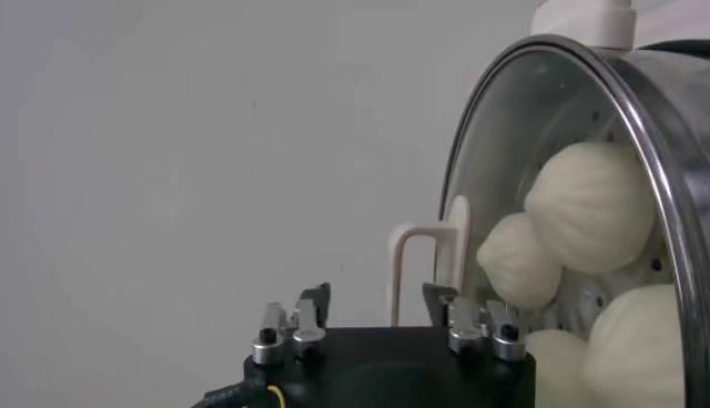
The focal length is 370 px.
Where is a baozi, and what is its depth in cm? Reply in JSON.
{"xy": [524, 272], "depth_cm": 27.4}
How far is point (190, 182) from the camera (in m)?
0.536
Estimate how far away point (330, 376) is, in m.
0.135
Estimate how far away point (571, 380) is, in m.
0.211
